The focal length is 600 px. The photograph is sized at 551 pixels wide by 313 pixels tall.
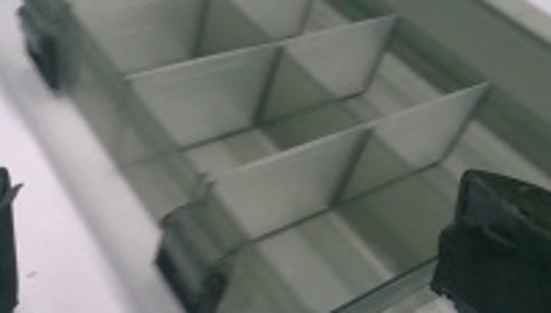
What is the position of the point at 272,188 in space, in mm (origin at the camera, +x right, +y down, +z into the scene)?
(-2, 10, 187)

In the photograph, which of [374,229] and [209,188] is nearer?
[209,188]

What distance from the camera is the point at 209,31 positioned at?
255 mm

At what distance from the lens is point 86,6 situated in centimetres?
21.6

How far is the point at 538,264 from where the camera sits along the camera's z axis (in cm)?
8.2

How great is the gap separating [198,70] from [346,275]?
0.086 metres

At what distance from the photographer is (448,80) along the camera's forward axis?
249mm

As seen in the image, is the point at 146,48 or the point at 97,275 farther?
the point at 146,48

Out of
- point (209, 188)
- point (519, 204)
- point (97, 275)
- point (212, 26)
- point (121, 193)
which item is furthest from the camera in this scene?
point (212, 26)

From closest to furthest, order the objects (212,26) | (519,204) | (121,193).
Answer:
(519,204) < (121,193) < (212,26)

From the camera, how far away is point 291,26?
297 millimetres

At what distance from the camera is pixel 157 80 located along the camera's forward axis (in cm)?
19.5

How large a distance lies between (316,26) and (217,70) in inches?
4.02

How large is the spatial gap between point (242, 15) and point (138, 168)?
0.078 m

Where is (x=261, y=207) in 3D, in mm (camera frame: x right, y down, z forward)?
(-5, 16, 191)

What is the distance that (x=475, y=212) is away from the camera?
0.096 m

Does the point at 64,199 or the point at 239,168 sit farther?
the point at 64,199

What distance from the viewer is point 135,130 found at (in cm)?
18.4

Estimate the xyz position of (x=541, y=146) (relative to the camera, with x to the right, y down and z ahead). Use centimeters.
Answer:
(9.1, -0.3, 22.6)

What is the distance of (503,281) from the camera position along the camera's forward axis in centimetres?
8.9

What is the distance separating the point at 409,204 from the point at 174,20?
12.2 centimetres

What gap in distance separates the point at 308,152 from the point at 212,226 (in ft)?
0.143

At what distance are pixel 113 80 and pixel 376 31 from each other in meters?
0.118
